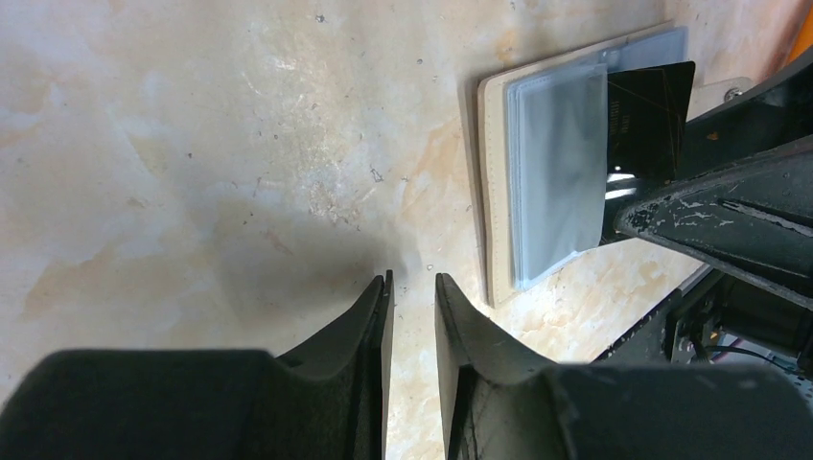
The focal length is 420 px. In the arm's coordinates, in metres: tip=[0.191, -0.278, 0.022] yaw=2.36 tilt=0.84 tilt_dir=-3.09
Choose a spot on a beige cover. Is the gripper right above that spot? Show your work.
Beige cover: at (492, 85)
Spot straight below the gripper: (397, 274)
Offset right in the picture: about 0.037 m
Offset up in the picture: about 0.069 m
Picture right, in the arm's axes = (cos(yaw), sin(yaw)) = (cos(2.36), sin(2.36)) = (-0.710, 0.704)
Picture up, in the arm's axes = (-sin(yaw), cos(yaw)) = (-0.704, -0.710)
Move = offset right * picture right + offset up * picture up = 0.037 * (-0.710, 0.704) + 0.069 * (-0.704, -0.710) = (-0.075, -0.023) m
New position = tip + move = (0.191, -0.278) + (-0.075, -0.023) = (0.116, -0.301) m
Distance to move = sqrt((-0.075)^2 + (-0.023)^2) = 0.078 m
Lined up (within 0.02 m)? 0.078 >= 0.02, so no
